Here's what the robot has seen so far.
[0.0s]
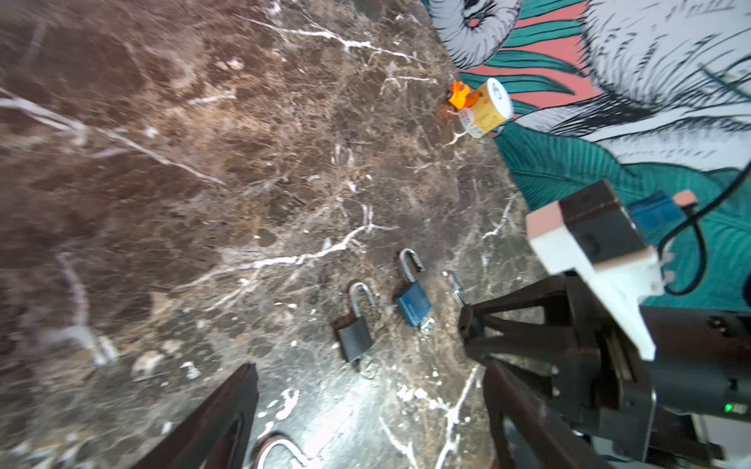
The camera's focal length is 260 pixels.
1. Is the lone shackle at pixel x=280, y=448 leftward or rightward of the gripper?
left
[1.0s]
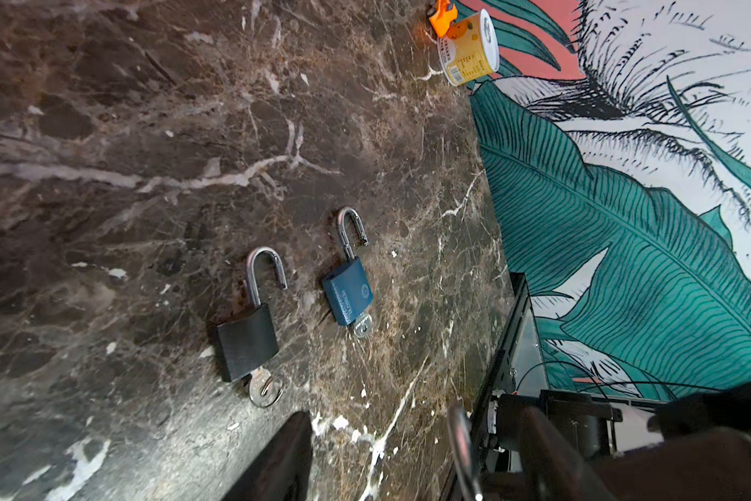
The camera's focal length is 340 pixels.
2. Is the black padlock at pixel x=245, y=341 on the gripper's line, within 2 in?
no
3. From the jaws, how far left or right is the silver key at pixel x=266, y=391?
left: 3.2 in
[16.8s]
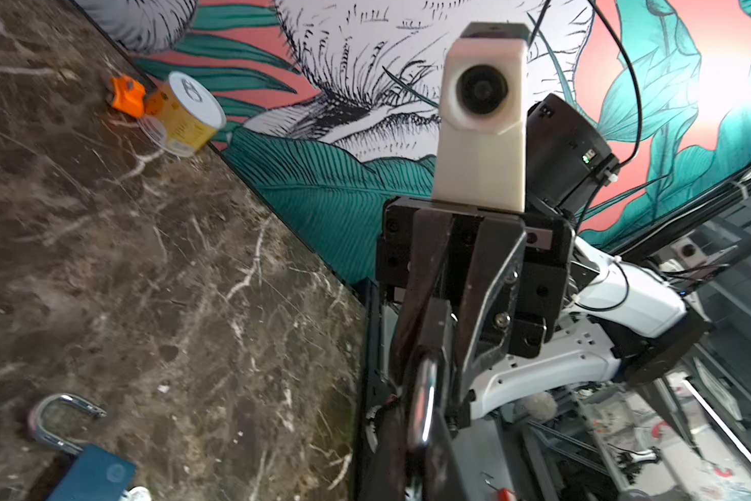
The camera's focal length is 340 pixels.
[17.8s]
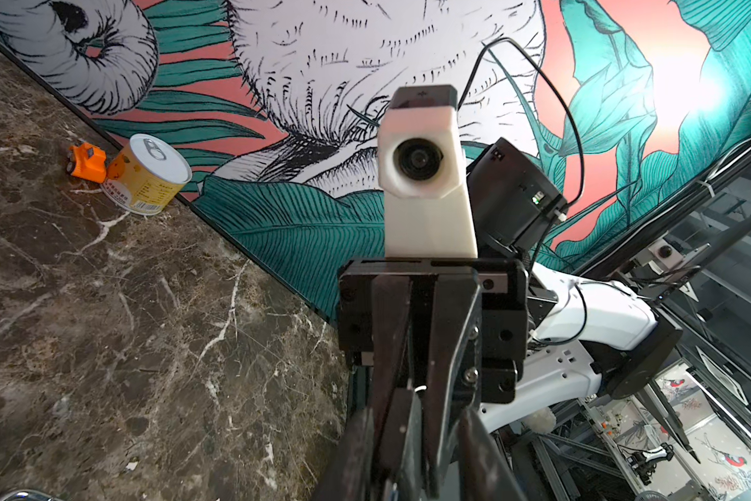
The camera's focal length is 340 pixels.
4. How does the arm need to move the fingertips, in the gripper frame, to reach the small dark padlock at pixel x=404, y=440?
left: 0.0 in / down: 0.4 in / forward: 0.2 in
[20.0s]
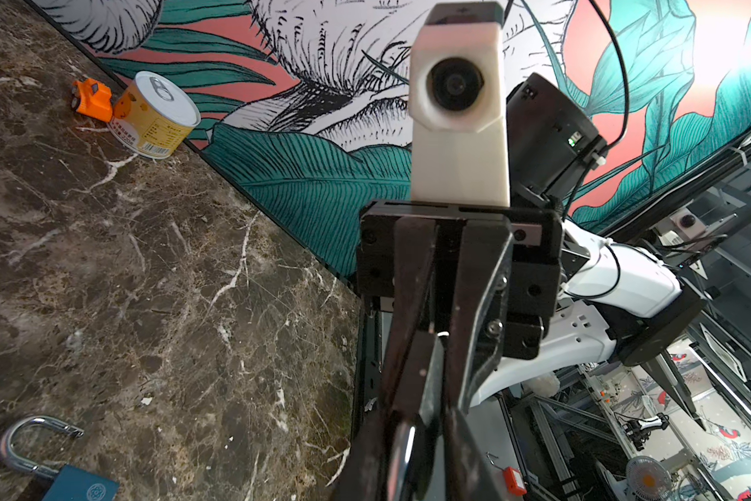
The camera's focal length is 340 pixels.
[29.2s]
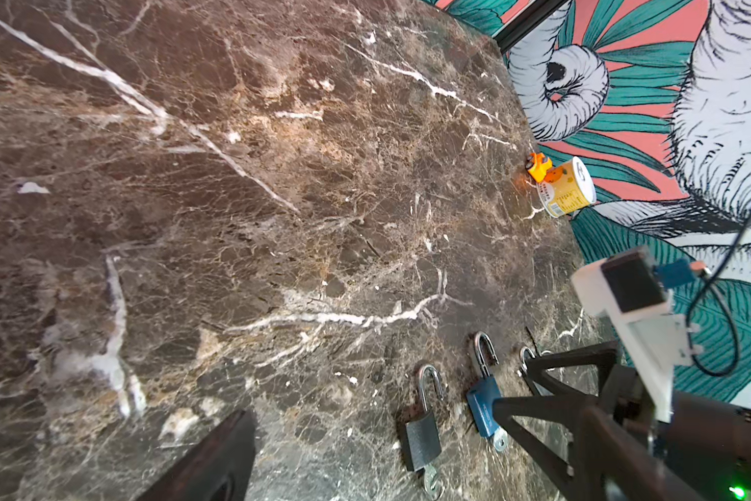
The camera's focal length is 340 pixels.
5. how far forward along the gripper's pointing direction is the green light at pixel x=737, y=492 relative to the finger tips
1.5 in
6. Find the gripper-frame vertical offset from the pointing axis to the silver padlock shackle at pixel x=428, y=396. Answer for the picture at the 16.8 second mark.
up: 0.5 in
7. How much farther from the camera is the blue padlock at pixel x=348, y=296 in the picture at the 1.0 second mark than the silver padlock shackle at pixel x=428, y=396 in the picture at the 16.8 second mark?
6.2 in
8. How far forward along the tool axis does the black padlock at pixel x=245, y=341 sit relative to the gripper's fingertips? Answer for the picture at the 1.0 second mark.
3.0 in
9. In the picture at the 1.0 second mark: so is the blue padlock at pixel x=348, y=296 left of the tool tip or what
yes
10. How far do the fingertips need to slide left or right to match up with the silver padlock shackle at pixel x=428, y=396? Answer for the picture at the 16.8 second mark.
right: 0.2 in
